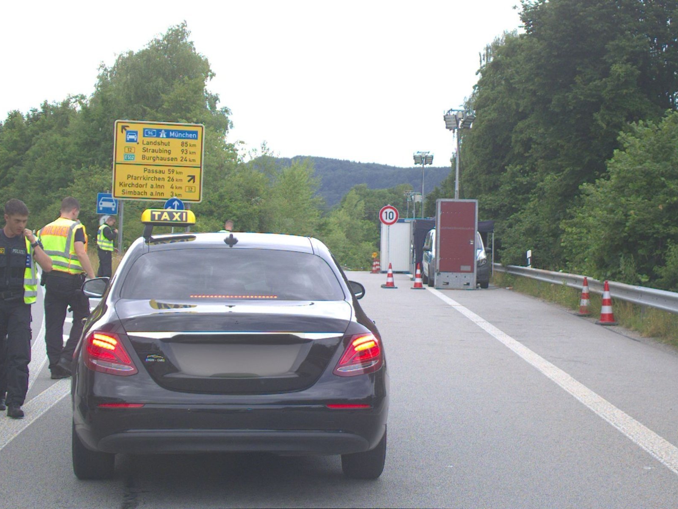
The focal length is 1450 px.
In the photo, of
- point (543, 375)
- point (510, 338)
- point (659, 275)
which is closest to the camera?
point (543, 375)

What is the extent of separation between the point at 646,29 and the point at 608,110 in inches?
101

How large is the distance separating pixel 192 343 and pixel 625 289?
1866cm

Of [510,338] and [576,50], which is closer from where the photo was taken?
[510,338]

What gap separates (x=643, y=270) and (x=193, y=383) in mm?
20221

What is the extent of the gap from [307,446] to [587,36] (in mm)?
37882

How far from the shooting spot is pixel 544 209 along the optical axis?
57616 mm

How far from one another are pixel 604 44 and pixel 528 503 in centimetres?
3699

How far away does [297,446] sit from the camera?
24.9 ft

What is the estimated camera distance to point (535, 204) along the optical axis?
2328 inches

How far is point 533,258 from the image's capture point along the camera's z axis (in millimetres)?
48068

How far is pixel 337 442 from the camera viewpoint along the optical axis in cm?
763

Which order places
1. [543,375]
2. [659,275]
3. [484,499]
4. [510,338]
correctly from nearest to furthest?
[484,499]
[543,375]
[510,338]
[659,275]

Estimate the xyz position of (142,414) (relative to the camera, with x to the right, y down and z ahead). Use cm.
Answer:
(-103, 83, 757)

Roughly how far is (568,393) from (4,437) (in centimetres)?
577

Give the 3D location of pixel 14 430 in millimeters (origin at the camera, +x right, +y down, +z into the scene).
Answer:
(-2411, 1295, 10770)

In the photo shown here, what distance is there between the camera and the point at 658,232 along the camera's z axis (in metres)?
26.4

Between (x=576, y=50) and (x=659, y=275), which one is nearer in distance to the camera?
(x=659, y=275)

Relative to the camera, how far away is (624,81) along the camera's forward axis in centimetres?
4224

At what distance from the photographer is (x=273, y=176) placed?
6533 cm

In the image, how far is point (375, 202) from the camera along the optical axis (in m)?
44.2

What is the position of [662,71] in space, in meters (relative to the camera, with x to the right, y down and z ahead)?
(9.90, -5.54, 44.46)
